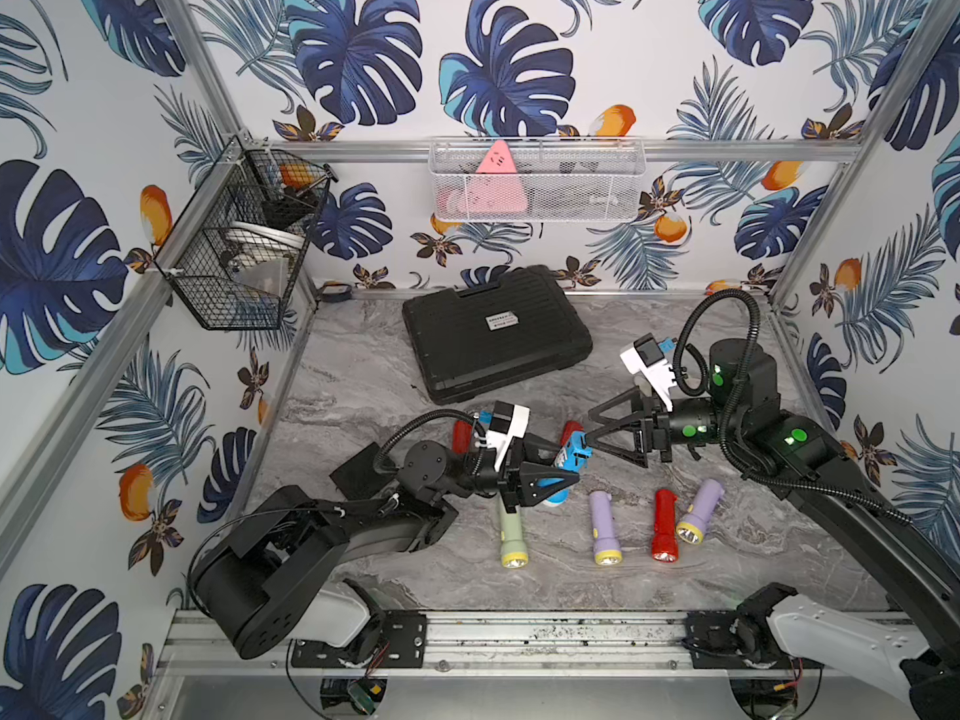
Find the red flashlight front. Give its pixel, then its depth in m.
(666, 546), 0.823 m
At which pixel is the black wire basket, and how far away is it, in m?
(231, 261), 0.854 m
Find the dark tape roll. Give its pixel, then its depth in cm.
(336, 292), 123.1 cm
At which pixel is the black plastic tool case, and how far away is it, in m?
(470, 339), 1.068 m
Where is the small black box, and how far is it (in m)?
(346, 477), 0.897 m
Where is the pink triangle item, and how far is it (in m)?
(496, 188), 0.912 m
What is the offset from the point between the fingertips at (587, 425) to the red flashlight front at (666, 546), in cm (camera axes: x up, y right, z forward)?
-23.1, 15.7, 17.7
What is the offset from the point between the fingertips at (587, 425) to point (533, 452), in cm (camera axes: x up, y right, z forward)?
-4.4, -7.1, 3.9
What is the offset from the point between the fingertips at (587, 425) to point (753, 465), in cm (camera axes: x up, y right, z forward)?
-2.5, 16.4, -11.5
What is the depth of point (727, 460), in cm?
55.2
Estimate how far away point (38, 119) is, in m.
0.560
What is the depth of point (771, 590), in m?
0.689
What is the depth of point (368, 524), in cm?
53.5
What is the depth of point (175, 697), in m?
0.720
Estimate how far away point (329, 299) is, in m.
1.236
